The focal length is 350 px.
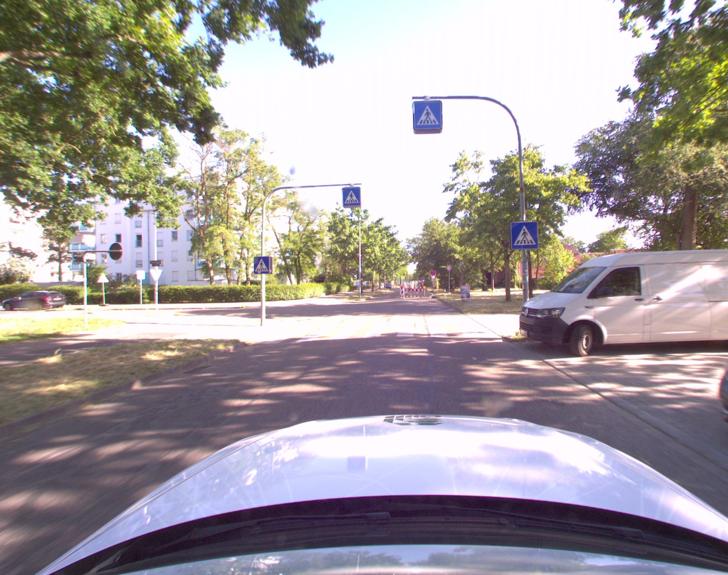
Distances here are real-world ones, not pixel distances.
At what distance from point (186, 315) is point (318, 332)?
13.1 meters

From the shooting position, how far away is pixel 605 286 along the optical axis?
764cm

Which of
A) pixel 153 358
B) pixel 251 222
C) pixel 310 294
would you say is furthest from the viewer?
pixel 251 222

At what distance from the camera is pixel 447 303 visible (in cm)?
2512

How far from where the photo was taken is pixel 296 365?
281 inches

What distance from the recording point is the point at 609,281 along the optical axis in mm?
7573

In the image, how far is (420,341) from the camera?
885 cm

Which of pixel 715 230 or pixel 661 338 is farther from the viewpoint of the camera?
pixel 715 230

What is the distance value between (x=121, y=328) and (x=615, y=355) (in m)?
16.1

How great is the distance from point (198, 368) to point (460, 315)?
11.0m

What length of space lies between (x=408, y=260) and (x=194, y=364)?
65416 mm

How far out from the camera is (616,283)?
23.9 feet

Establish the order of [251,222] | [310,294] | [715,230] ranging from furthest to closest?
[251,222], [310,294], [715,230]

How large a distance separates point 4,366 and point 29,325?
10.5 metres

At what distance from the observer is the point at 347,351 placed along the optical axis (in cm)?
807

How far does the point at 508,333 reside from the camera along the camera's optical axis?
9.58 meters

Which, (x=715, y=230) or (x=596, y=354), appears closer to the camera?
(x=596, y=354)

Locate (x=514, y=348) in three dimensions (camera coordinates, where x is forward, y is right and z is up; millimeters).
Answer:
(7722, 3511, -1382)

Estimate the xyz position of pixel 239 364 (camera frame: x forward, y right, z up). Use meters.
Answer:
(7.72, -2.51, -1.59)

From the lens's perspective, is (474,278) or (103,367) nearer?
(103,367)

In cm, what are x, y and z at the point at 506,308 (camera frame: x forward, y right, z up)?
(1686, 726, -107)

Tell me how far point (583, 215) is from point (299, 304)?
75.8 feet

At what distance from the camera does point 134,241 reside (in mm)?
53891
